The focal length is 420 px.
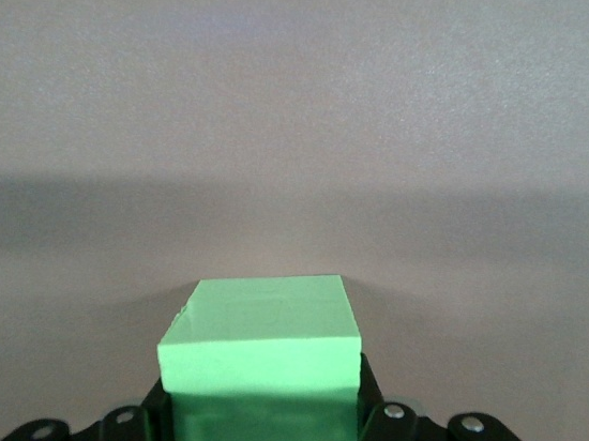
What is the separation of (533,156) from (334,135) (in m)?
0.086

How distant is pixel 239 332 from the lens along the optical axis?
13.2 cm

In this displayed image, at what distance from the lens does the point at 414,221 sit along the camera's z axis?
0.179 meters

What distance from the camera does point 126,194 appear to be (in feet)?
0.569

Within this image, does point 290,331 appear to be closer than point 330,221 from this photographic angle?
Yes

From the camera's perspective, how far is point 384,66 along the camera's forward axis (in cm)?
16.7

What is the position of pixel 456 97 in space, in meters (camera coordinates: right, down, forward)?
(0.067, -0.051, 0.170)

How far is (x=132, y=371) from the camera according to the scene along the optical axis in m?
0.188

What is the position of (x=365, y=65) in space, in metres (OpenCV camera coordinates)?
(0.029, -0.063, 0.166)

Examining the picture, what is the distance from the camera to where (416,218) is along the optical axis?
0.178 m

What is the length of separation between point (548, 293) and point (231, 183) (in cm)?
15.1

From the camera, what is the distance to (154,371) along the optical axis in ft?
0.618

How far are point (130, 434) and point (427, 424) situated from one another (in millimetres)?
79

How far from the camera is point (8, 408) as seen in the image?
0.623 feet

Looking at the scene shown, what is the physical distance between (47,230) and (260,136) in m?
0.099

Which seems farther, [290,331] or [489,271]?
[489,271]

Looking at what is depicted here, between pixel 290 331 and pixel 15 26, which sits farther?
pixel 15 26

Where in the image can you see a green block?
[260,366]
